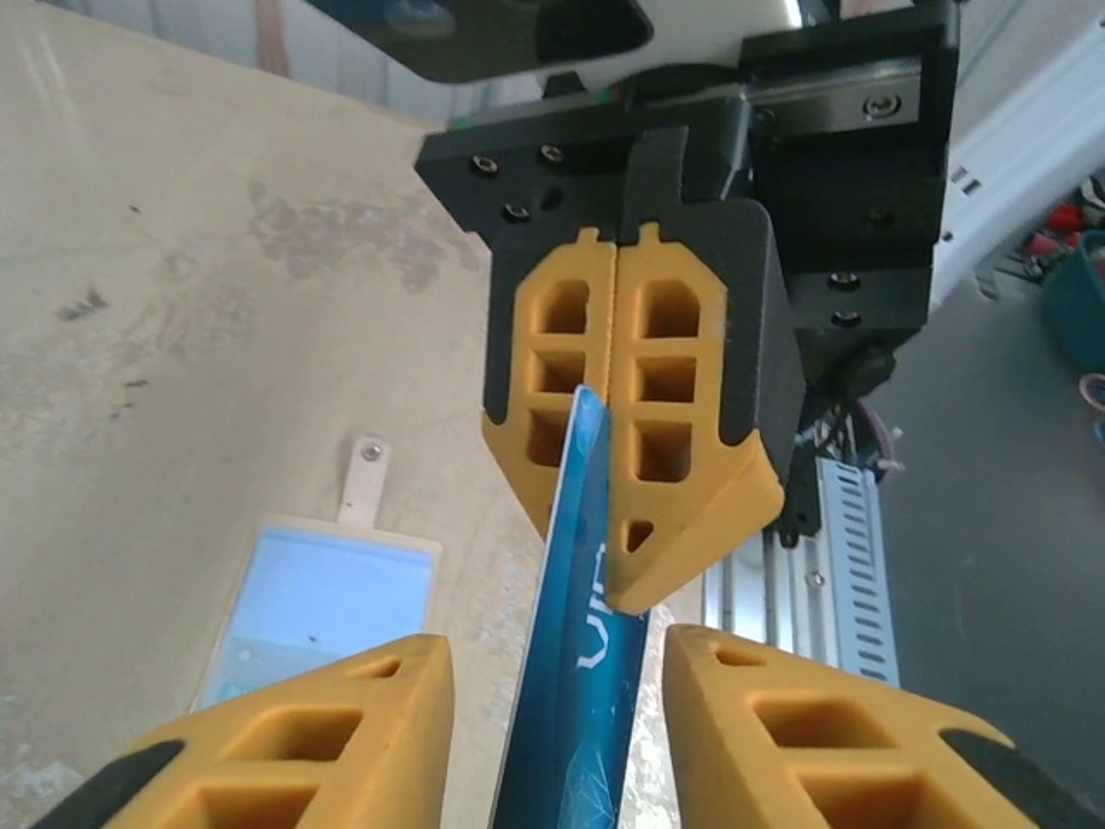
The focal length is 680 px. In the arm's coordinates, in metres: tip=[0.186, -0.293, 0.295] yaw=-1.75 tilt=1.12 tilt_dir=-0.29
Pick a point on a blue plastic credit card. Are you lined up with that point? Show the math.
Blue plastic credit card: pixel (586, 683)
Going straight down, the gripper lands at: (548, 659)
Gap right in the image ≈ 0.010 m
Gap up in the image ≈ 0.001 m
Image right, in the arm's axes = (cos(yaw), sin(yaw)) = (cos(-1.75), sin(-1.75)) = (-0.178, -0.984)
Image up, in the arm's axes = (-sin(yaw), cos(yaw)) = (0.984, -0.178)
Move = gap right · image right + gap up · image up = 0.010 · (-0.178, -0.984) + 0.001 · (0.984, -0.178) = (-0.001, -0.010) m
Target = tip + move = (0.186, -0.293) + (-0.001, -0.010) = (0.185, -0.303) m
Length of the move = √((-0.001)² + (-0.010)²) = 0.010 m
Lined up (within 0.02 m)? 0.010 < 0.02, so yes
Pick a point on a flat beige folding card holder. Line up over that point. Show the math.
Flat beige folding card holder: pixel (328, 596)
Going straight down, the gripper lands at: (548, 659)
Gap right in the image ≈ -0.062 m
Gap up in the image ≈ 0.109 m
Image right, in the arm's axes = (cos(yaw), sin(yaw)) = (cos(-1.75), sin(-1.75)) = (-0.178, -0.984)
Image up, in the arm's axes = (-sin(yaw), cos(yaw)) = (0.984, -0.178)
Move = gap right · image right + gap up · image up = -0.062 · (-0.178, -0.984) + 0.109 · (0.984, -0.178) = (0.118, 0.042) m
Target = tip + move = (0.186, -0.293) + (0.118, 0.042) = (0.304, -0.251) m
Length of the move = √(0.118² + 0.042²) = 0.125 m
Lined up already (within 0.02 m)? 0.125 ≥ 0.02, so no
